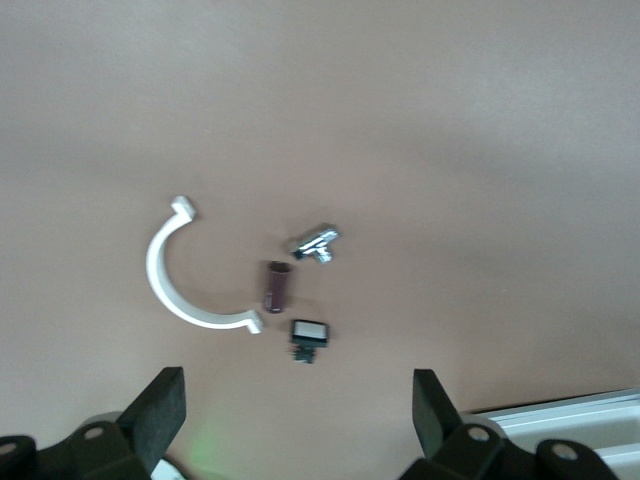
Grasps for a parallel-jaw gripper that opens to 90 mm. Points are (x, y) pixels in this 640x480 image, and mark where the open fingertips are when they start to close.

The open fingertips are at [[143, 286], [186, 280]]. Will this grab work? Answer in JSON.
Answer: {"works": true}

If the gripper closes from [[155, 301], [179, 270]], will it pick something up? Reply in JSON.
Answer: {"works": true}

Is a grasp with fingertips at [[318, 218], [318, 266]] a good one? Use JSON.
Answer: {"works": true}

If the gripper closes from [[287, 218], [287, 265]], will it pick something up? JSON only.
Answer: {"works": false, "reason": "slips"}

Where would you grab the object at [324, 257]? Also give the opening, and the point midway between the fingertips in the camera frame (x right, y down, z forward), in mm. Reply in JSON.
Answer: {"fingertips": [[306, 262], [325, 219]], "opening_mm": 61, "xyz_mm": [-9, -3, 479]}

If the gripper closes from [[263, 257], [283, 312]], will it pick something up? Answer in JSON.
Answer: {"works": true}

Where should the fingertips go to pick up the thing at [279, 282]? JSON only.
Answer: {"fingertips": [[260, 282], [295, 288]]}

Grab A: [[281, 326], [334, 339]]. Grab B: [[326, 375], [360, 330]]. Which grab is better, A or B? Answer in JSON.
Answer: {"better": "A", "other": "misses"}

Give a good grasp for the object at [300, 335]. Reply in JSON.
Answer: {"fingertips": [[278, 333], [338, 338]]}

